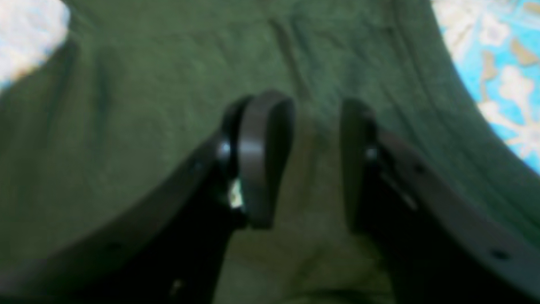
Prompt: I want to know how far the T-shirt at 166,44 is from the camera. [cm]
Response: 24.2

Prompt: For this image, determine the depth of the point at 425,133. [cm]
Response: 15.3

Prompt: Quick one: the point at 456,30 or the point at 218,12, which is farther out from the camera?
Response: point at 218,12

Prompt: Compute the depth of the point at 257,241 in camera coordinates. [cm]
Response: 20.8

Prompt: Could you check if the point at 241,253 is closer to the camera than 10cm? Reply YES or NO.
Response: NO

